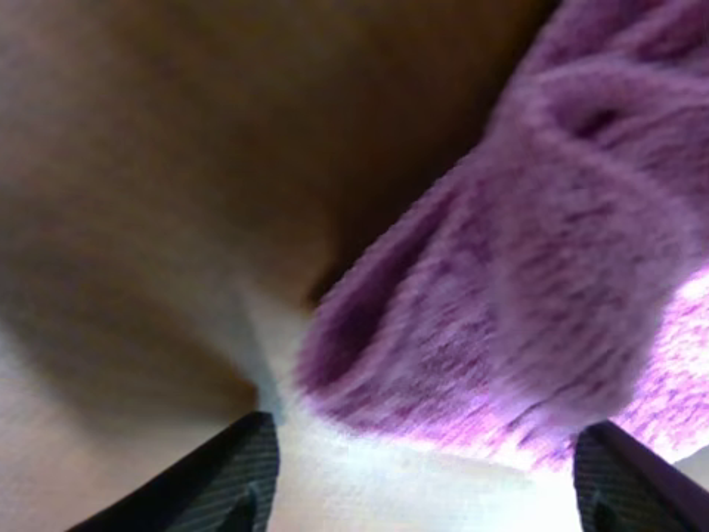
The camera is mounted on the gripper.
Query: In a straight line, how far is the purple cloth @ x=629, y=274 from the fingertips (centimeters)?
Result: 5.1 centimeters
